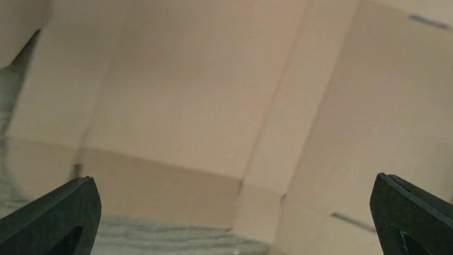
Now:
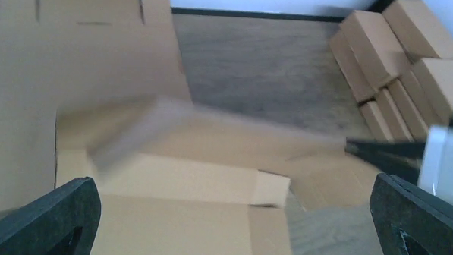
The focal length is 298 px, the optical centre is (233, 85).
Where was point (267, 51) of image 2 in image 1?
hidden
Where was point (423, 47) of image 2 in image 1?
out of view
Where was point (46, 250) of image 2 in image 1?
on the gripper
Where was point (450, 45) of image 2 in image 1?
out of view
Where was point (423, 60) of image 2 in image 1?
out of view
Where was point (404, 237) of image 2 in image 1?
on the gripper
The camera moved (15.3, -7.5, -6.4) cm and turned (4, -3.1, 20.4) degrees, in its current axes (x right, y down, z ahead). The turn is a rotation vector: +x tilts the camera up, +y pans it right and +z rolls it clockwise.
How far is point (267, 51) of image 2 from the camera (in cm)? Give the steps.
Match in image 1: hidden, so can't triangulate
Depth ≈ 67.9 cm
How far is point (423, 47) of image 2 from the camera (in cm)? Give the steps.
Match in image 1: out of view, so can't triangulate
Depth ≈ 64.7 cm
